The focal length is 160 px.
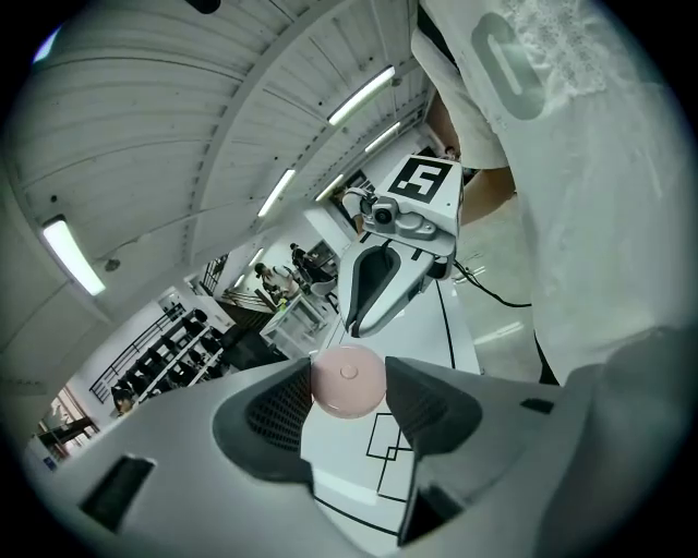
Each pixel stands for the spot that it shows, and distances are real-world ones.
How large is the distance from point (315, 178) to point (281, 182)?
2.474 meters

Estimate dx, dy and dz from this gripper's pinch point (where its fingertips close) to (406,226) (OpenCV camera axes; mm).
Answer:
(51, -106, 42)

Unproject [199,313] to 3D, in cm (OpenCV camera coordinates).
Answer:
(-242.8, 56.3, 214.5)

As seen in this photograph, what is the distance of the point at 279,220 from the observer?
497.2 cm

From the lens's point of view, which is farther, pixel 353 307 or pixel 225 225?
pixel 225 225

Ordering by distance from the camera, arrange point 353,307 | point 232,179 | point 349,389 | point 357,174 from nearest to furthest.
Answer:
point 349,389 < point 353,307 < point 232,179 < point 357,174

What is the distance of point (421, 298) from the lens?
1.791 feet

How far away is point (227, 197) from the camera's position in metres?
2.333

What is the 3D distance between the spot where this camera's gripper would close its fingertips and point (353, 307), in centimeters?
4.6

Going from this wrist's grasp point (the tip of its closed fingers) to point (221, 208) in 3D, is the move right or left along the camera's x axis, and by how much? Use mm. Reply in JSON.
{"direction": "left", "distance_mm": 2282}

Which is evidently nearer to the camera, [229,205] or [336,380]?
[336,380]

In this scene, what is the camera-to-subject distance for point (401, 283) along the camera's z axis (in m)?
0.143

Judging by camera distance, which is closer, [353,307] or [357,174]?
[353,307]

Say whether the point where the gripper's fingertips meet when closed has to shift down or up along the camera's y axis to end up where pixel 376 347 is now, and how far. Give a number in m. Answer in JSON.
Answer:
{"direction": "down", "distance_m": 0.167}

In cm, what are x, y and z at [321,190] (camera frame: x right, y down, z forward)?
(-85.0, -298.8, 508.0)

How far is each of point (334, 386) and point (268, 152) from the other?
10.452 feet

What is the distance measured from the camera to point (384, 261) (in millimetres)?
181

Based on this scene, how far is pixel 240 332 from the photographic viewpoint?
165.9cm

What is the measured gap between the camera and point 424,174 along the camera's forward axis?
0.139m

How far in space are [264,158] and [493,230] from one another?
366.9 centimetres

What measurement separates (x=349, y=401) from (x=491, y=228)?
9.366 ft

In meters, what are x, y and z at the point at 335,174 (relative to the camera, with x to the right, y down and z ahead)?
(-0.361, -3.367, 4.771)

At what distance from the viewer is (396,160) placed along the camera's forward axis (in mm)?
5130

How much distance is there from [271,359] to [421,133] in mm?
7629

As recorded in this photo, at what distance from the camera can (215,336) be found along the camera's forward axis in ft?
7.377

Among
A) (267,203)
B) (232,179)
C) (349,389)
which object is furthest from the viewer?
(267,203)

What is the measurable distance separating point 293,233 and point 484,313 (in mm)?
5227
